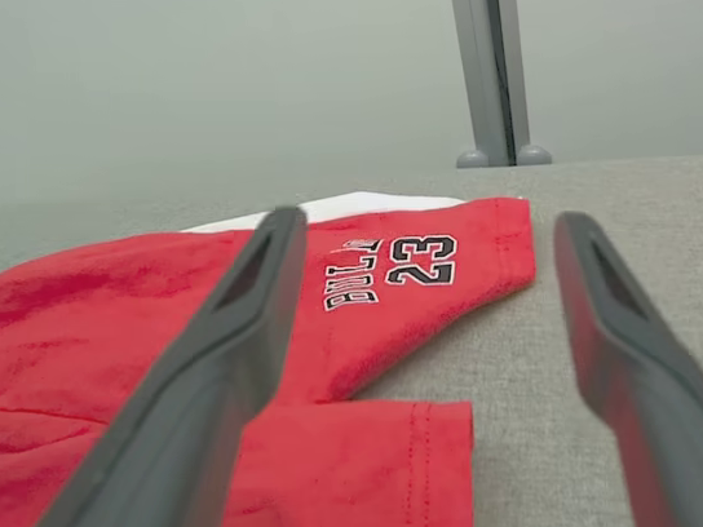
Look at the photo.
* **depth reading for the surface at (x=486, y=438):** 233 mm
* **camera depth of the surface at (x=388, y=287):** 288 mm
* **the surface at (x=36, y=452) distance to camera:** 237 mm
* **direct distance the surface at (x=388, y=287)–the surface at (x=158, y=8):** 616 mm
* **the surface at (x=54, y=0) camera depth:** 797 mm
* **the surface at (x=401, y=318) distance from lens:** 267 mm
* **distance camera to the surface at (x=454, y=72):** 688 mm
